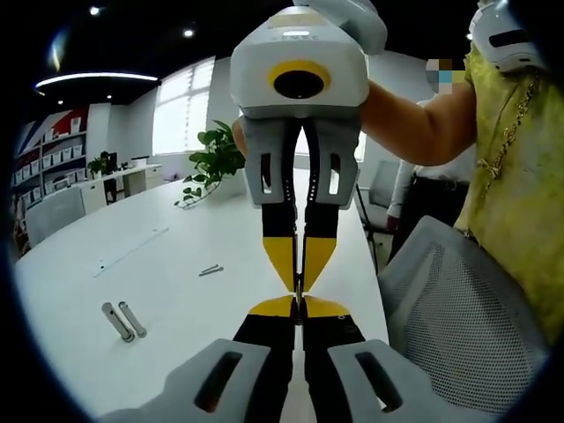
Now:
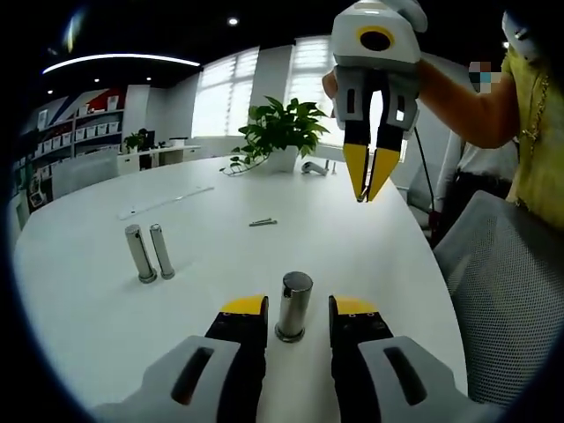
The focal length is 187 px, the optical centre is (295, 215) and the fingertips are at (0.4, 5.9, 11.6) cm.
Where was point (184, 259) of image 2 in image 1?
[152, 317]
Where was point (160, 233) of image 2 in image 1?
[127, 307]
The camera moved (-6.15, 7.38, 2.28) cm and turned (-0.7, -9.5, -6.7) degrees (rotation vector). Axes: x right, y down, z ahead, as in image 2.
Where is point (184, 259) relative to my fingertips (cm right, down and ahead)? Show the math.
Match in image 1: (152, 317)
Lens distortion: too large to triangulate
Depth by eye ≈ 20.6 cm
Right of the camera ≈ -14.4 cm
Down from the camera ≈ 5.8 cm
Offset = (right, down, depth) − fingertips = (-14.4, 5.8, 20.6) − (0.4, 5.9, 11.6) = (-14.8, -0.1, 9.0) cm
Would the fingertips close on that exact spot? no
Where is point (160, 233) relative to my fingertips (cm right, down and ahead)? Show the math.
Match in image 1: (127, 307)
Lens distortion: too large to triangulate
Depth by eye ≈ 15.3 cm
Right of the camera ≈ -13.7 cm
Down from the camera ≈ 1.8 cm
Offset = (right, down, depth) − fingertips = (-13.7, 1.8, 15.3) − (0.4, 5.9, 11.6) = (-14.1, -4.1, 3.7) cm
Would the fingertips close on that exact spot? no
